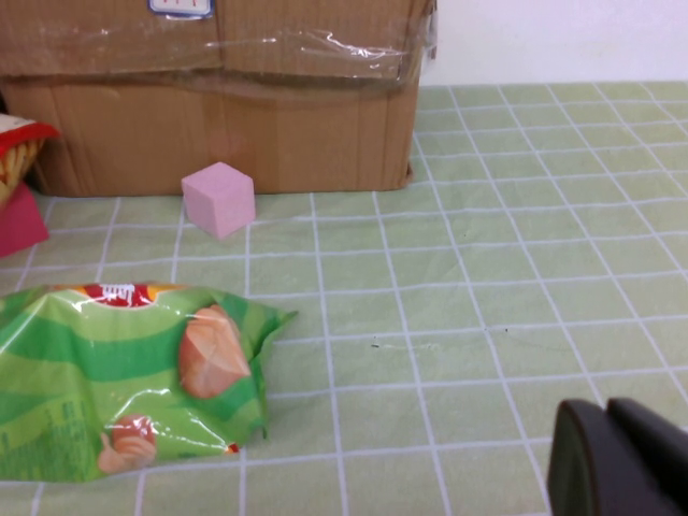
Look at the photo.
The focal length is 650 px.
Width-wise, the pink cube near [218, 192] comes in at 5.3 centimetres.
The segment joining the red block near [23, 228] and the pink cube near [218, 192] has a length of 13.2 centimetres.
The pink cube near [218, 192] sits 45.3 centimetres from the camera.
